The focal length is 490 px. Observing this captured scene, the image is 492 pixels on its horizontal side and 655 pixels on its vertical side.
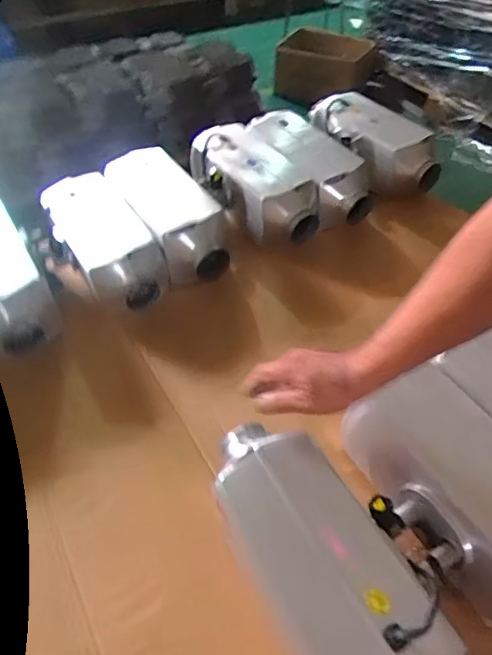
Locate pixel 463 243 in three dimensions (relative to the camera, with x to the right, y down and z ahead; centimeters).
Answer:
(17.1, -6.6, 38.8)

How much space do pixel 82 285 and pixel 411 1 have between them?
1931mm

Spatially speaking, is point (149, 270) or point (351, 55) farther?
point (351, 55)

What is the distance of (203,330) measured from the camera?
37.49 inches

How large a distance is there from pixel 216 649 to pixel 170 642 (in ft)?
0.178

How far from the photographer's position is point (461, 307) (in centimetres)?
39.9

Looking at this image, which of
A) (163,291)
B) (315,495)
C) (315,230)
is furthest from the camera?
(315,230)

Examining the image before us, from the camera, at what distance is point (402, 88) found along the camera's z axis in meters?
2.263

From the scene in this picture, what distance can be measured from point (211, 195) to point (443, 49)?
1.531 meters

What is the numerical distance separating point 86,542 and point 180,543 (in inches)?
4.82

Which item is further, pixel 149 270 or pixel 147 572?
pixel 149 270

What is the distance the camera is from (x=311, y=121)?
48.23 inches

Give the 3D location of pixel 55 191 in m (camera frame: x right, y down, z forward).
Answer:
(-0.399, -0.285, 1.033)

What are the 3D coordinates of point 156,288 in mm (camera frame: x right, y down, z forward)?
(-167, -73, 925)

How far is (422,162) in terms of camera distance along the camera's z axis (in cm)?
111.9

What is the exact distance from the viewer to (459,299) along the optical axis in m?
0.396

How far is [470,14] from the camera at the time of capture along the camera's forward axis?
1.823m

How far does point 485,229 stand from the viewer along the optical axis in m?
0.368

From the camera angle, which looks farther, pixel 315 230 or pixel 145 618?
pixel 315 230

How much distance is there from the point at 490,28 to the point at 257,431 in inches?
73.00

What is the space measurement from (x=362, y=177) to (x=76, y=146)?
38.85 inches

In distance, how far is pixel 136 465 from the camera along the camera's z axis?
0.717 meters

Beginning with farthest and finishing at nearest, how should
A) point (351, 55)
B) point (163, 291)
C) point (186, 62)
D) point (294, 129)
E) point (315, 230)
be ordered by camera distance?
1. point (351, 55)
2. point (186, 62)
3. point (294, 129)
4. point (315, 230)
5. point (163, 291)
